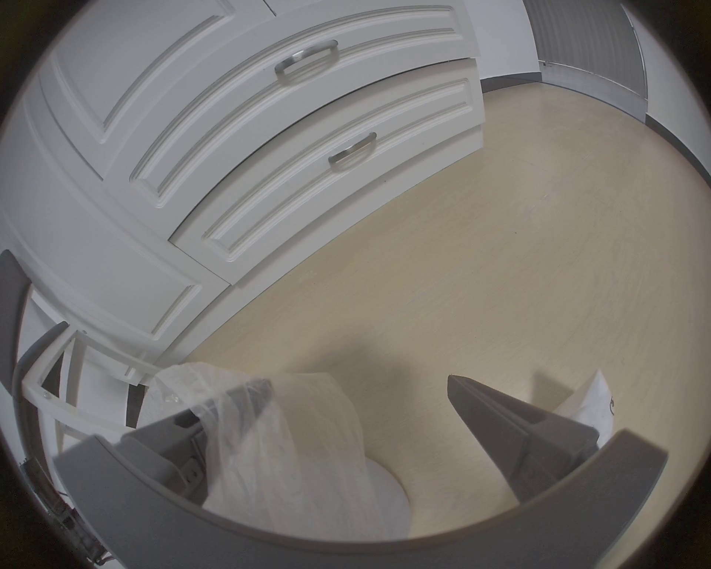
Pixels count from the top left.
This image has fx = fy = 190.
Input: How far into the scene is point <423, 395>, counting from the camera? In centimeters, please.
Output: 22.4 cm.
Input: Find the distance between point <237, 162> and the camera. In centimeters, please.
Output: 25.4 cm.
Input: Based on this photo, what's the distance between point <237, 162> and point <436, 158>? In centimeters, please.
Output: 45.1 cm.
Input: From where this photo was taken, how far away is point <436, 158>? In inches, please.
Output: 16.3 in.
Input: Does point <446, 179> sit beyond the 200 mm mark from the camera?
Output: Yes.
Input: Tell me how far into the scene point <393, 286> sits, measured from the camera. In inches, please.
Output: 13.1 in.
